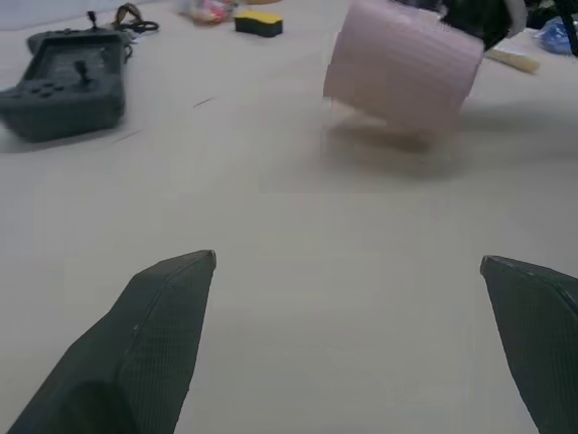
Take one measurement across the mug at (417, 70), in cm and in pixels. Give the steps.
Actual size ≈ 10.0 cm
Endpoints: (336, 37), (468, 92)
Size in pixels = √((468 - 336)² + (92 - 37)²) = 143 px
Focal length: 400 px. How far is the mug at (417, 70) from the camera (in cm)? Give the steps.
Depth = focal length · actual size / size in pixels = 400 · 10.0 / 143 = 28.0 cm
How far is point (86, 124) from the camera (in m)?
0.321
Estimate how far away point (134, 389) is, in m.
0.060
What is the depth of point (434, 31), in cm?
27.4
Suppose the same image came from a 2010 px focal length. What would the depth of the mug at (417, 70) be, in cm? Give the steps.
Depth = focal length · actual size / size in pixels = 2010 · 10.0 / 143 = 140.6 cm
